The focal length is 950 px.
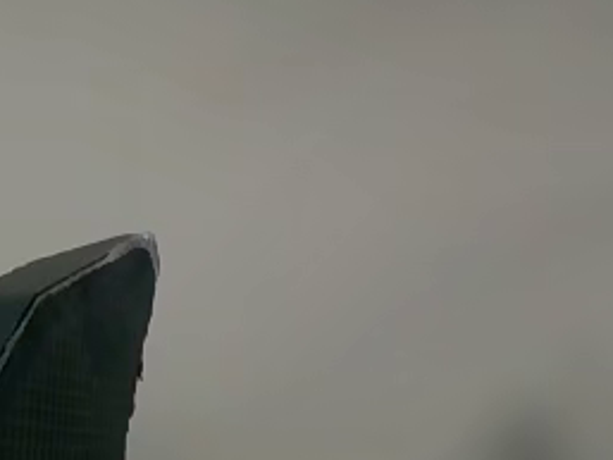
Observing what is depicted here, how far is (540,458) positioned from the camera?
0.129 meters

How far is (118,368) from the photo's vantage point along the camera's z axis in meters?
0.093

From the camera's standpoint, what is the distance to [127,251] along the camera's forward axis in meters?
0.097

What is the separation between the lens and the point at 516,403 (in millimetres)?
134
